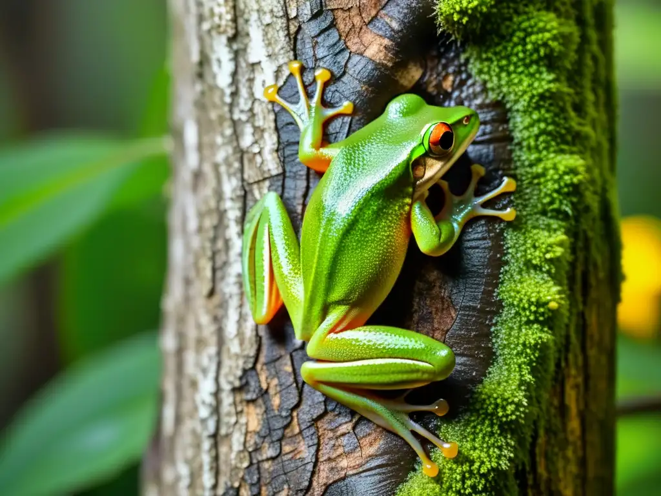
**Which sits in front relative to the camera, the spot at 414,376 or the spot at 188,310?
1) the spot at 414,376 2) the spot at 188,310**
1)

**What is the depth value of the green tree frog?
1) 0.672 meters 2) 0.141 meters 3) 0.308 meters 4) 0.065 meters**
2)

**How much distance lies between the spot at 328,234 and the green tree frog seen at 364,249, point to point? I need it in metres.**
0.006 meters

